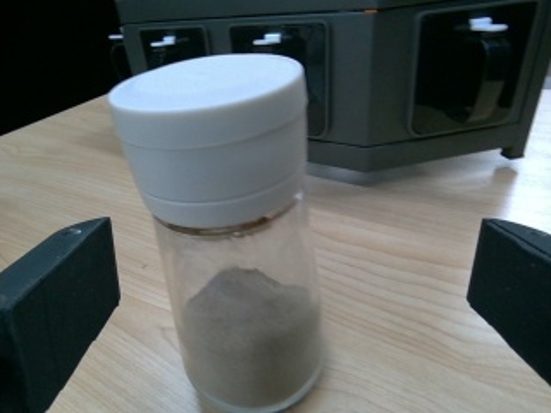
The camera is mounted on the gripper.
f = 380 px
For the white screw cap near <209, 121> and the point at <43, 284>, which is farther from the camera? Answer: The white screw cap near <209, 121>.
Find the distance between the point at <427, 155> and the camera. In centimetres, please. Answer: Roughly 28.4 cm.
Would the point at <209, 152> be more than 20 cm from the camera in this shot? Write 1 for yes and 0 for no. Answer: 0
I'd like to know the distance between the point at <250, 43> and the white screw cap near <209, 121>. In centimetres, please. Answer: Roughly 19.8 cm.
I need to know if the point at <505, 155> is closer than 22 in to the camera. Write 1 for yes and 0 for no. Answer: 1
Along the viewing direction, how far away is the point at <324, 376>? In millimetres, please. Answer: Roughly 168 mm.
